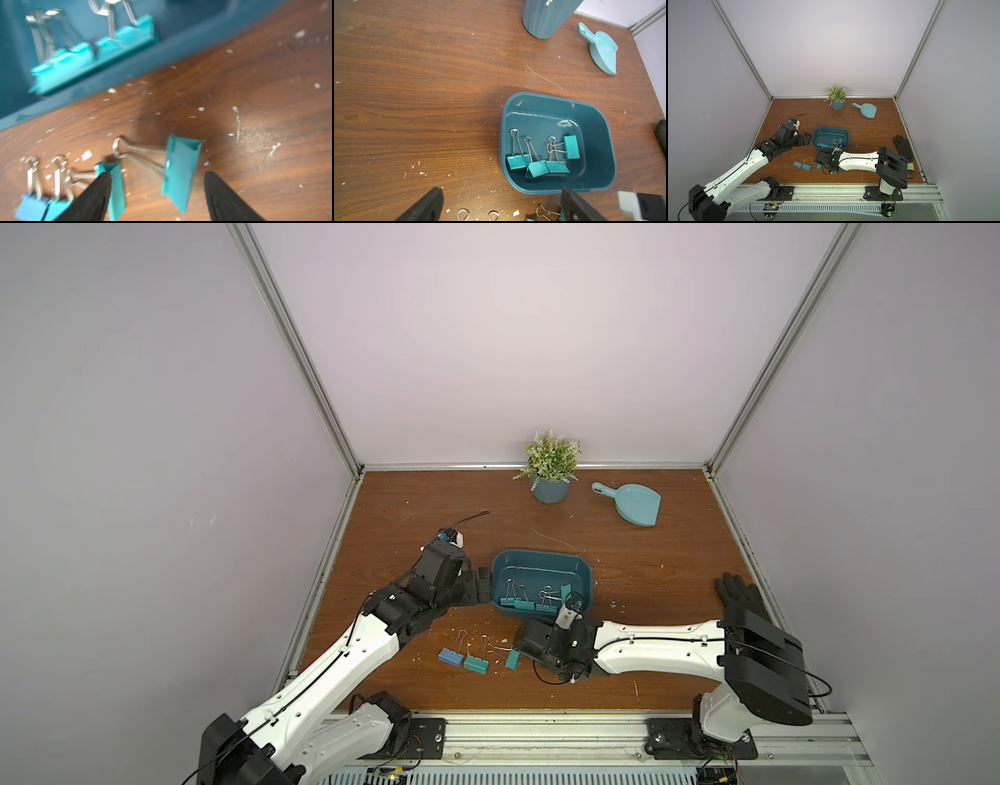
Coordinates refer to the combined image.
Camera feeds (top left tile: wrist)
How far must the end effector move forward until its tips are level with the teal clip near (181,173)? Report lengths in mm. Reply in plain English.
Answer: Projected onto the approach axis, the distance from the fingertips to the teal clip near (181,173) comes to 9 mm.
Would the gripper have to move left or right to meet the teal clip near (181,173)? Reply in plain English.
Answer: The teal clip near (181,173) lies to the gripper's right.
